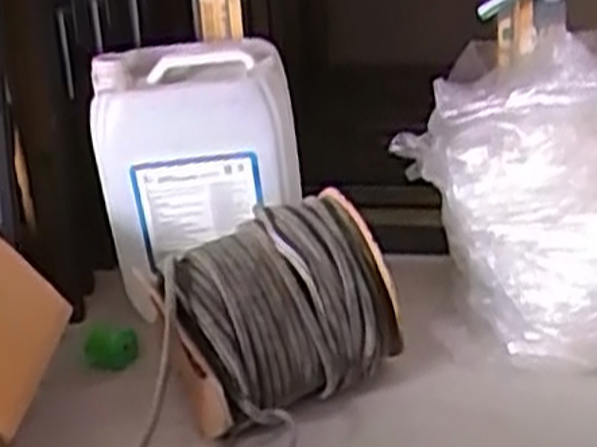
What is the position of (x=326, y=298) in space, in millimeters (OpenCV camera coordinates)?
(37, 97, 1331)

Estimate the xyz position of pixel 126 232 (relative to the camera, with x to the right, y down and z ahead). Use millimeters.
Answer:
(-288, 15, 1740)

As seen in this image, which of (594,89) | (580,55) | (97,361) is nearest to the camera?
(594,89)

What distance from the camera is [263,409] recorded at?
4.391ft

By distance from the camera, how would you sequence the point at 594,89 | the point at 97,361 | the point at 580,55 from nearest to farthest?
the point at 594,89
the point at 580,55
the point at 97,361

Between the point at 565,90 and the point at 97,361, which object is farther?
the point at 97,361

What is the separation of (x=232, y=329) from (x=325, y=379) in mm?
158

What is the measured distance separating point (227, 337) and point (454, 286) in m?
0.378

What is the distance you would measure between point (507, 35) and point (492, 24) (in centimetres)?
3.8

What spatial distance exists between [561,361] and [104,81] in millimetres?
744

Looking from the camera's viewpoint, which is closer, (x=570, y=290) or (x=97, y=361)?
(x=570, y=290)

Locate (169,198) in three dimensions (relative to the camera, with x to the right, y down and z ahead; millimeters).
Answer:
(-192, -37, 1545)

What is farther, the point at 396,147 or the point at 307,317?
the point at 396,147

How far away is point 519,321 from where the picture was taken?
1.366 m

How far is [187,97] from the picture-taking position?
1.455m

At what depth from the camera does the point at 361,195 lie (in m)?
1.767

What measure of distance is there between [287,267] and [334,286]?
65 mm

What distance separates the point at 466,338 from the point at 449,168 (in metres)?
0.272

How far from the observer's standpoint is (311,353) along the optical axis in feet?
4.357

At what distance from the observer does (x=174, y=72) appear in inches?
58.08

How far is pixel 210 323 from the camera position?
1308 millimetres

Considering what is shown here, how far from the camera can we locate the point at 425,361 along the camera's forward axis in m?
1.494

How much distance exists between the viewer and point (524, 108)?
1.252m
